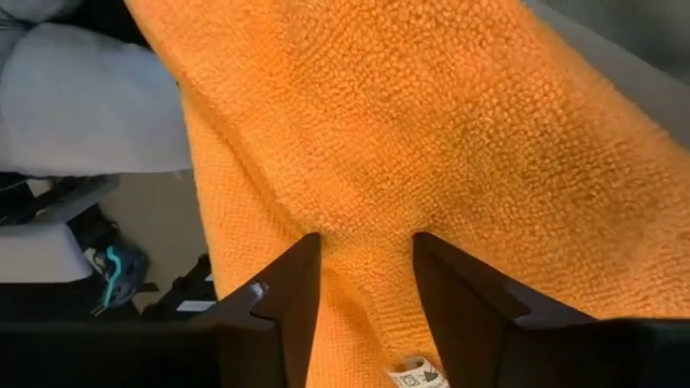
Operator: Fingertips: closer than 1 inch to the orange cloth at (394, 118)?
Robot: no
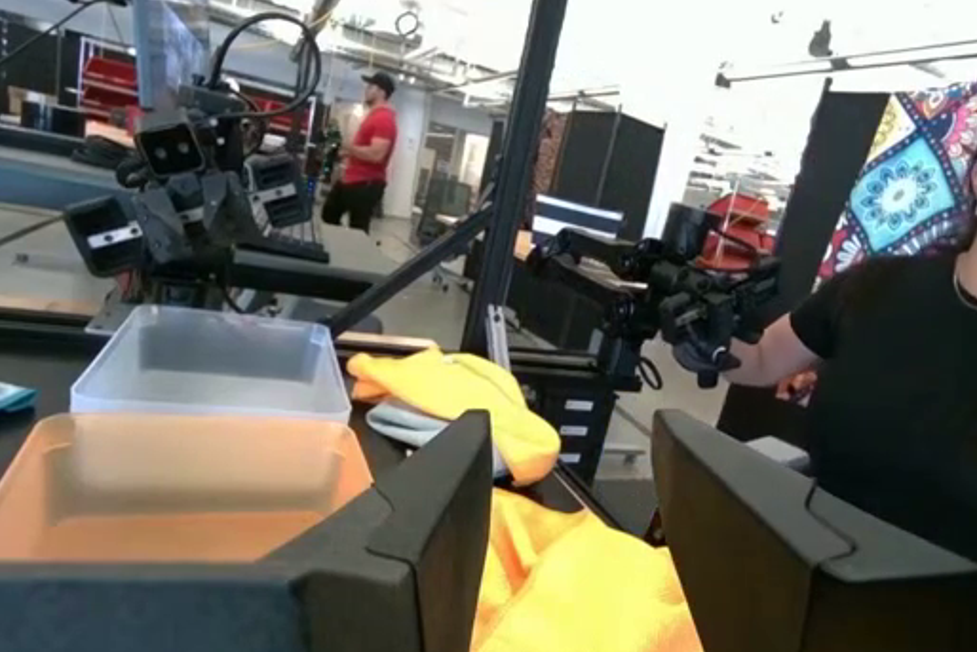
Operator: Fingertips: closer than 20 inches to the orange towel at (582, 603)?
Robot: yes
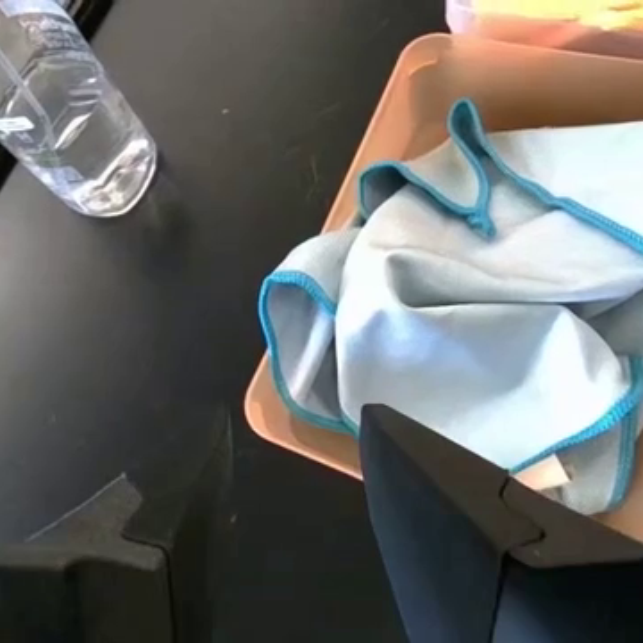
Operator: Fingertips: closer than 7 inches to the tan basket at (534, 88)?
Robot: no
